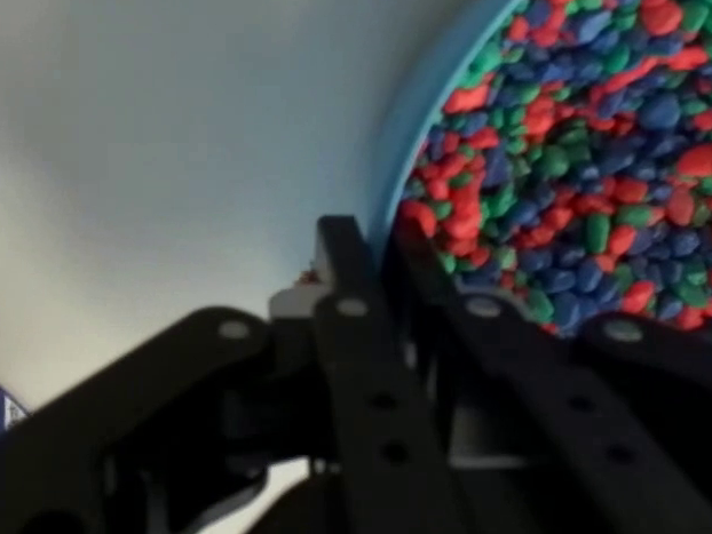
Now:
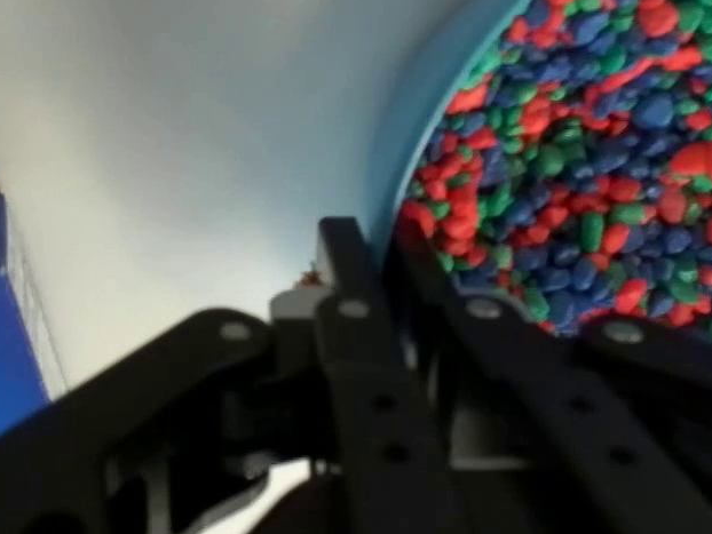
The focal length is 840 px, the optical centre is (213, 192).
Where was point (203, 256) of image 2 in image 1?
hidden
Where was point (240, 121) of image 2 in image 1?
[178, 250]
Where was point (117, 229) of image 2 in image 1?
hidden
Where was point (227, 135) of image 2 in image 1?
[171, 265]
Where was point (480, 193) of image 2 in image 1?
moved
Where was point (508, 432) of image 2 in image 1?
on the gripper
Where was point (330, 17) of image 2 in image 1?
[218, 134]
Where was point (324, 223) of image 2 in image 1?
on the gripper
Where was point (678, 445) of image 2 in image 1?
on the gripper
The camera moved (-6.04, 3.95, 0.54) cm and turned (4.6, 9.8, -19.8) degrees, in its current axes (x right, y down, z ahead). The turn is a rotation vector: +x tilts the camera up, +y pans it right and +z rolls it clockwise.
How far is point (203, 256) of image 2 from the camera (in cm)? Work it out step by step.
In image 1: hidden, so can't triangulate
Estimated depth: about 22.2 cm
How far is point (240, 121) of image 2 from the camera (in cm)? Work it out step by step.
In image 1: (178, 250)
Lens distortion: small
Without the rotation = (178, 250) rotated by (-4.6, -9.8, 19.8) degrees = (3, 278)
Disparity in x = 3 - 240 = -237 px
Pixels from centre = 3 - 213 = -210 px
Depth = (focal length * move right - pixels from centre * move ahead) / disparity = (840 * (-6.04) - (-210) * 0.54) / (-237) = (-5073.6 - (-113.4)) / (-237) = -4960.2 / (-237) = 20.9 cm
